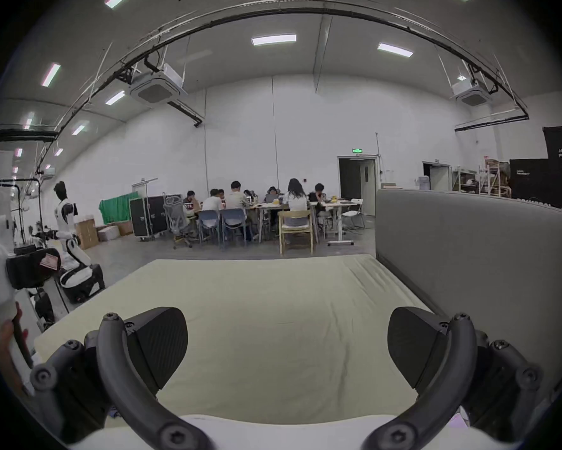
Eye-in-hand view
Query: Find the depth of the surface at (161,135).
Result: About 233.2 in
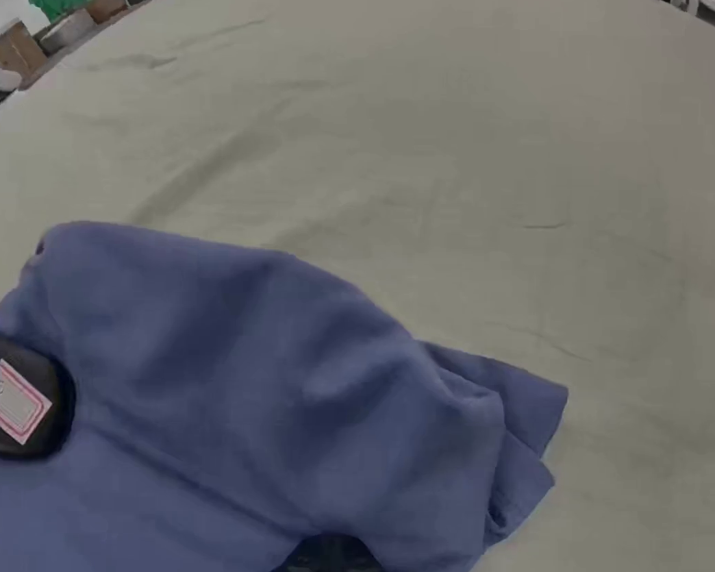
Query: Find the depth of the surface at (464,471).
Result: About 3.7 in
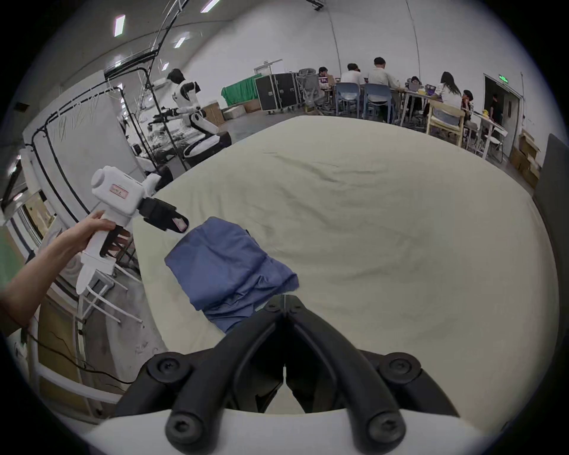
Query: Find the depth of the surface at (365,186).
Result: About 16.9 in
